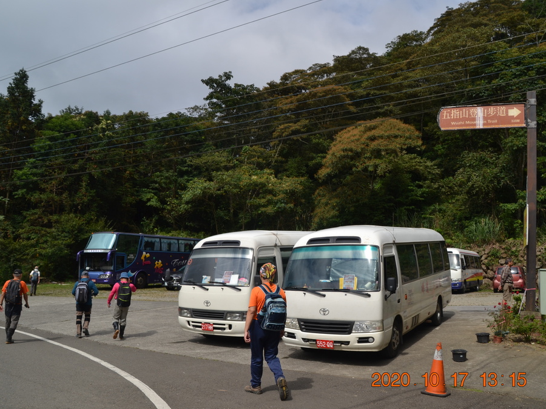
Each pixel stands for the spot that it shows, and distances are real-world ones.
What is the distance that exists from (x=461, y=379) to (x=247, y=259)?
17.9 feet

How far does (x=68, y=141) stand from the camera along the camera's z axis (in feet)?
129

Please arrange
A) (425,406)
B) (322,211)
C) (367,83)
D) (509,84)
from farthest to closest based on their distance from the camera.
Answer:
(367,83) → (322,211) → (509,84) → (425,406)

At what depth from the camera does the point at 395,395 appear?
22.3 feet

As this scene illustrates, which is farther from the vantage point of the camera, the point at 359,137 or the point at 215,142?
the point at 215,142

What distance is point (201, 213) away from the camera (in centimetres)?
4361

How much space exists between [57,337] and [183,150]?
3371cm

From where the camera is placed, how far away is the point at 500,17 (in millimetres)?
36027

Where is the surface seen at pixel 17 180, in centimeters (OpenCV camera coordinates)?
(-1985, -184, 3719)

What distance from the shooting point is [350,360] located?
9.35 metres

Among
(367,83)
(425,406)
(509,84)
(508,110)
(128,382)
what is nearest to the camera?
(425,406)

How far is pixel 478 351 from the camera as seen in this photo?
952 centimetres

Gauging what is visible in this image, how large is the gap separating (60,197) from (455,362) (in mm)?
35681

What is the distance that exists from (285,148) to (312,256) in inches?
1192

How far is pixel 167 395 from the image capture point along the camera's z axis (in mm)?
6822

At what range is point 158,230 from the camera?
140 ft

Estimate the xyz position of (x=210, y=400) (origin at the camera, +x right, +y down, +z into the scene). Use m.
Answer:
(-0.85, 2.69, 6.53)

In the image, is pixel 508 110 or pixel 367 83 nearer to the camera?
pixel 508 110

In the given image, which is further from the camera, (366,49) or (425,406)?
(366,49)

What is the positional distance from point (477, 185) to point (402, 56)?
59.8 feet

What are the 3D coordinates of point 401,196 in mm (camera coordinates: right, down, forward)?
(9673, -637, 35656)

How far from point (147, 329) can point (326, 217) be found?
21.2 meters

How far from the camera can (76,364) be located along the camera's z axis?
29.9 feet
